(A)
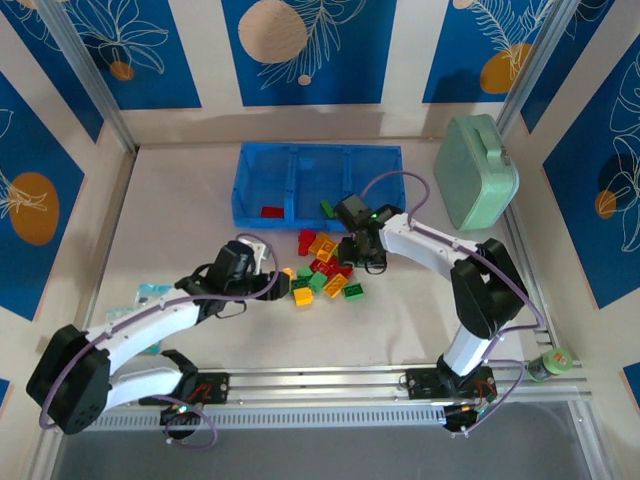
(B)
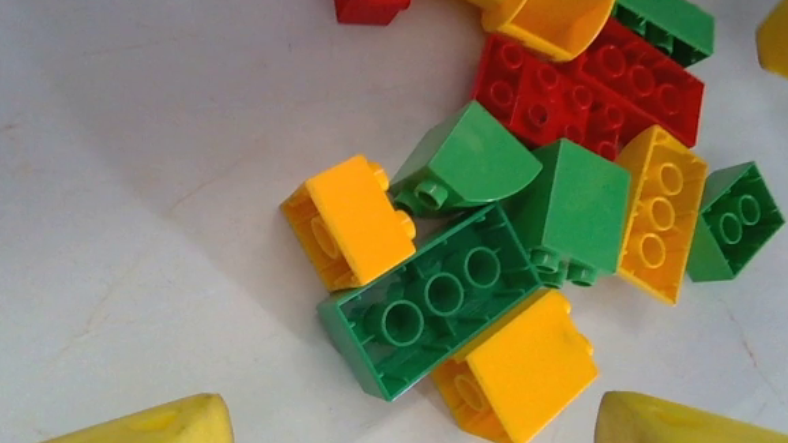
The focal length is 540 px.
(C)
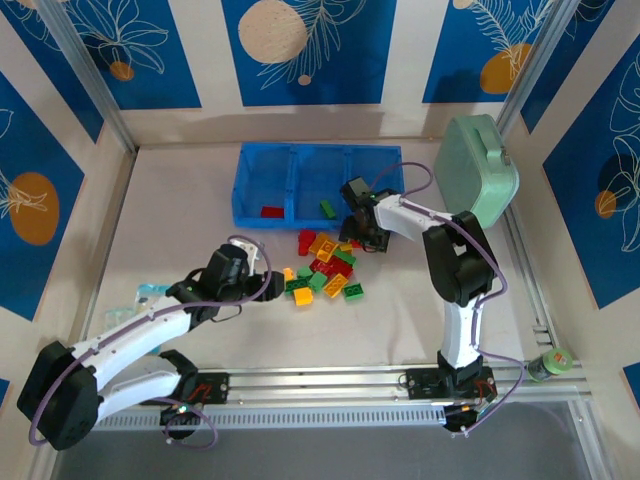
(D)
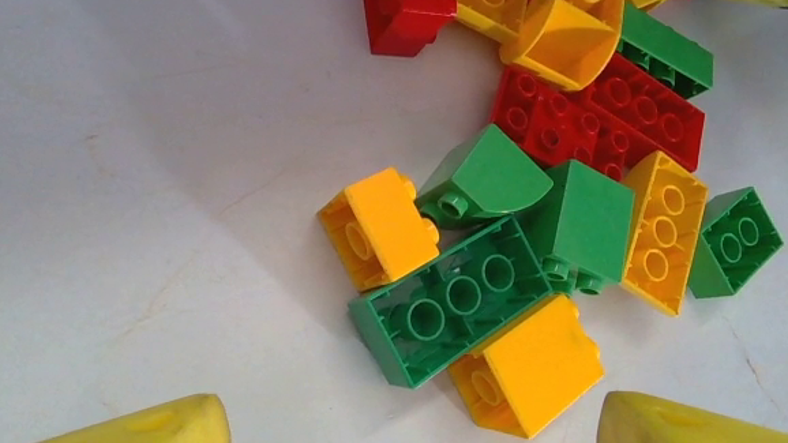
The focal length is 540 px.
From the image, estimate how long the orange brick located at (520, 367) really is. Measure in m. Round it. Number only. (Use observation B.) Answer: 0.05
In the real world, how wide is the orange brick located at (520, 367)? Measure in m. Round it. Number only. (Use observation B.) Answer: 0.03
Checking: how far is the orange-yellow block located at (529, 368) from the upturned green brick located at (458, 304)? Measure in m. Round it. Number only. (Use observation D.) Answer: 0.03
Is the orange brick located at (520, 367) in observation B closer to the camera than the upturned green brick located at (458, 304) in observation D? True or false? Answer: True.
